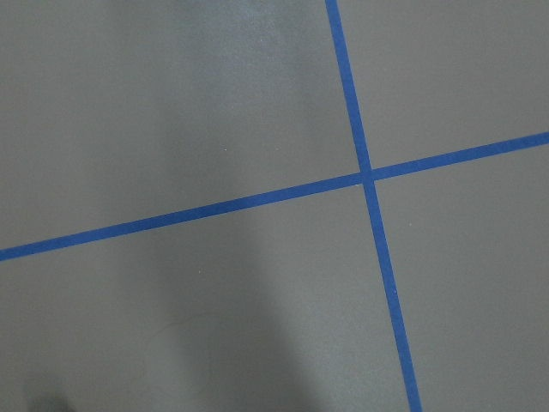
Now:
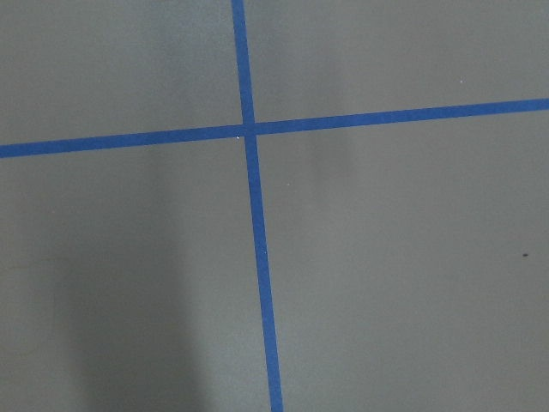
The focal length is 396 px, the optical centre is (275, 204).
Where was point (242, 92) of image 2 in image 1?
[356, 142]
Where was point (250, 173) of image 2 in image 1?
[373, 218]
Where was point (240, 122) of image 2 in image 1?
[358, 170]
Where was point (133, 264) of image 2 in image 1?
[274, 313]
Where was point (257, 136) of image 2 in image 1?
[375, 182]
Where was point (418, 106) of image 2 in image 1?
[535, 132]
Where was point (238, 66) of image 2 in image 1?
[350, 118]
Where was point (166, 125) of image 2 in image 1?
[290, 183]
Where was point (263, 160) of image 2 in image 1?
[384, 204]
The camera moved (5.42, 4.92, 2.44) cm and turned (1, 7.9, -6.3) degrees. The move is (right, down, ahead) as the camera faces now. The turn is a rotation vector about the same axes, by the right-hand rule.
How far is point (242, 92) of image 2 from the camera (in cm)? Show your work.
Match in image 1: (356, 142)
Lens distortion: small
Without the rotation = (356, 142) rotated by (-1, -7.9, 6.3) degrees = (306, 156)
Parallax in x = 306 - 242 = 64 px
Pixels from centre = 306 - 275 = 31 px
Depth = (focal length · move right - pixels from centre · move ahead) / parallax = (396 · 5.42 - 31 · 2.44) / 64 = (2146.32 - 75.64) / 64 = 2070.68 / 64 = 32.4 cm
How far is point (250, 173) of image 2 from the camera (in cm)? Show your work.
Match in image 1: (373, 218)
Lens distortion: small
Without the rotation = (373, 218) rotated by (-1, -7.9, 6.3) degrees = (314, 232)
Parallax in x = 314 - 250 = 64 px
Pixels from centre = 314 - 275 = 39 px
Depth = (focal length · move right - pixels from centre · move ahead) / parallax = (396 · 5.42 - 39 · 2.44) / 64 = (2146.32 - 95.16) / 64 = 2051.16 / 64 = 32.0 cm
